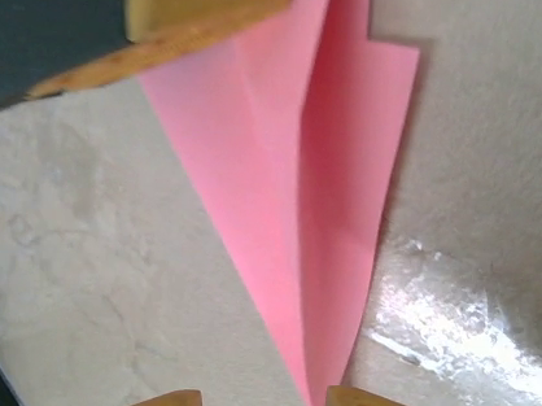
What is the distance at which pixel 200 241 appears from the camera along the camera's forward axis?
176mm

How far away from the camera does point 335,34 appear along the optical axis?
0.125m

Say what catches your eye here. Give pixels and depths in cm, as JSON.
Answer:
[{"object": "plane", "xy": [329, 165], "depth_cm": 13.1}]

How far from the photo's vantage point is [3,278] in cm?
34.9

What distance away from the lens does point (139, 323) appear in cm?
21.5

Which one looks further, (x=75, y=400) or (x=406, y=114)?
(x=75, y=400)

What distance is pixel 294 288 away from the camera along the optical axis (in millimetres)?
145

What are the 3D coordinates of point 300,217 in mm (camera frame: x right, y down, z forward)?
(8, 4, 140)

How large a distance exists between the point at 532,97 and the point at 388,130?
0.031 m

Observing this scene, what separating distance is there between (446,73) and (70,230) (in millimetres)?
205

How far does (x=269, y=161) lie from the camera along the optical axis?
0.479 ft

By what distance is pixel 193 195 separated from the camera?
0.175 m

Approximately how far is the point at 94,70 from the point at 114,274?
0.136 metres

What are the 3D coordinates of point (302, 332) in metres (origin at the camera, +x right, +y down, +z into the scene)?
(0.009, 0.037, 0.144)

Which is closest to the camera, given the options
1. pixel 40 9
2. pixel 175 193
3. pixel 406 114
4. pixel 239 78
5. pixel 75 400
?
pixel 40 9

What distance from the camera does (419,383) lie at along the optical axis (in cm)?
12.0

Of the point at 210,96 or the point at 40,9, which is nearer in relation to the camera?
the point at 40,9
